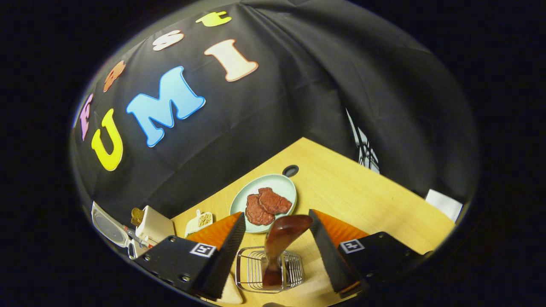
(1) What's the 3D distance the spot at [280, 127] to the spot at [219, 70]?
Solution: 0.426 meters
(2) What distance is there between the spot at [268, 172] and the dark wooden spoon located at [279, 244]?
Solution: 0.389 meters
(3) How much farther from the viewer is the spot at [268, 173] than the dark wooden spoon located at [279, 244]?
Solution: 0.385 meters
(4) So how far away from us is the spot at [219, 70] in this picture?
Solution: 0.473 meters
(5) which is deeper the spot at [268, 172] or the spot at [304, 222]
Solution: The spot at [268, 172]
